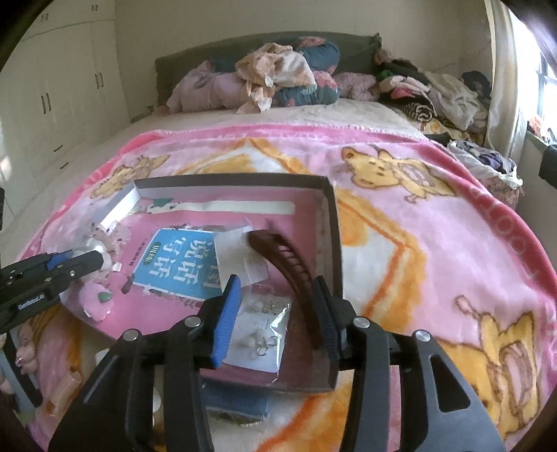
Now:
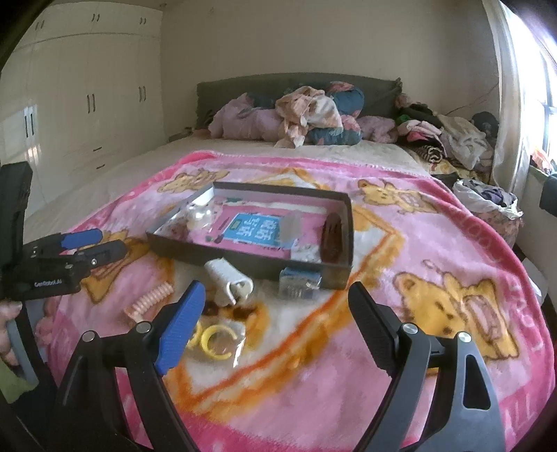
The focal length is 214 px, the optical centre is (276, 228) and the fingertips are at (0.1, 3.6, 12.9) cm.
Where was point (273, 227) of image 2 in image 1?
[203, 254]
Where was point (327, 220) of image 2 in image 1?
[295, 228]
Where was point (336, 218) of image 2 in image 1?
[309, 225]
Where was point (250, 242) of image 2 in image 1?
[166, 291]
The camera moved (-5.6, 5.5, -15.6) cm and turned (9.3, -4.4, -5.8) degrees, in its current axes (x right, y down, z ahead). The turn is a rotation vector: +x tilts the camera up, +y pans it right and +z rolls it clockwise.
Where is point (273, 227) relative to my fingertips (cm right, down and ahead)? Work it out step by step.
In image 1: (203, 254)
Lens distortion: small
Without the rotation = (203, 254) rotated by (-9.3, 4.4, 5.8) degrees = (215, 282)
Shift in x = 215 - 273 = -58 px
Pixels from centre = 215 - 276 = -61 px
Depth = (focal length * move right - pixels from centre * move ahead) / shift = (214 * (-5.6) - (-61) * (-15.6)) / (-58) = (-1198.4 - 951.6) / (-58) = -2150 / (-58) = 37.1 cm
Right of the camera = (x - centre x) * depth / focal length = (273 - 276) * 37.1 / 214 = -0.5 cm
Down from the camera = (y - centre y) * depth / focal length = (227 - 228) * 37.1 / 214 = -0.2 cm
Offset = (right, down, depth) - fingertips = (-0.5, -0.2, 37.1) - (0.1, 3.6, 12.9) = (-0.6, -3.8, 24.2) cm
Between the fingers? no
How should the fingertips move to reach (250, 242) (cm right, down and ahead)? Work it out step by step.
In image 1: (166, 291)
Lens distortion: too large to triangulate
Estimated depth ~ 32.7 cm
Right of the camera = (x - centre x) * depth / focal length = (250 - 276) * 32.7 / 214 = -4.0 cm
Down from the camera = (y - centre y) * depth / focal length = (242 - 228) * 32.7 / 214 = 2.1 cm
Offset = (right, down, depth) - fingertips = (-4.0, 2.1, 32.7) - (0.1, 3.6, 12.9) = (-4.1, -1.5, 19.8) cm
Between the fingers? no
